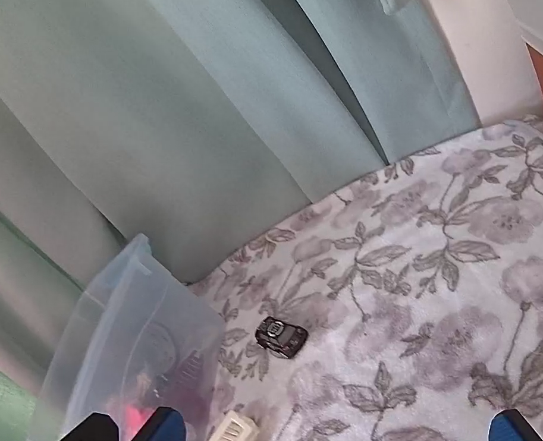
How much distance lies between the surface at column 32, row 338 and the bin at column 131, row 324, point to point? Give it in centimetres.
23.9 cm.
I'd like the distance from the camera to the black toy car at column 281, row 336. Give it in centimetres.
34.2 cm.
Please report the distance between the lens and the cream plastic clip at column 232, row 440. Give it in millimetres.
295 mm.
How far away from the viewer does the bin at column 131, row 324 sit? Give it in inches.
13.8 in.
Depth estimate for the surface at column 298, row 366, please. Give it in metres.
0.333 m.
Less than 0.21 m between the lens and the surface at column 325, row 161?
Nope.
